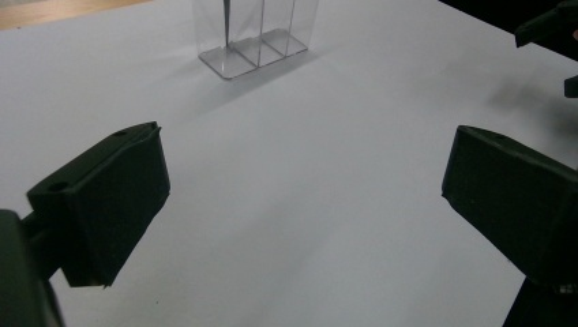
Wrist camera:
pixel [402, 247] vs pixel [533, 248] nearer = pixel [533, 248]
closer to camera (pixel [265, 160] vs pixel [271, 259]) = pixel [271, 259]
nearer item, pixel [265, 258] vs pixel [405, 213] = pixel [265, 258]
